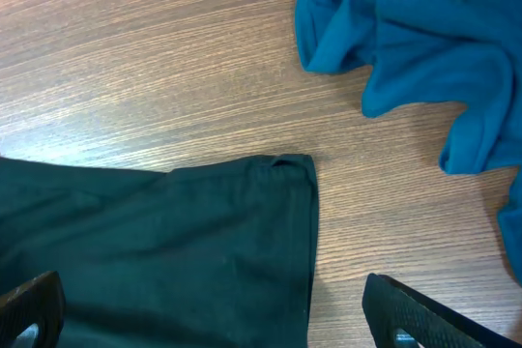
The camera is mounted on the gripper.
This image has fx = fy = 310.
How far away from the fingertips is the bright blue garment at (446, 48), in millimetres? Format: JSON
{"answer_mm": 243}
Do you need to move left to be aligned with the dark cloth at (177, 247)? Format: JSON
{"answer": true}
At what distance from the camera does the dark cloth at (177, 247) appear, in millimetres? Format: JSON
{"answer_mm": 289}
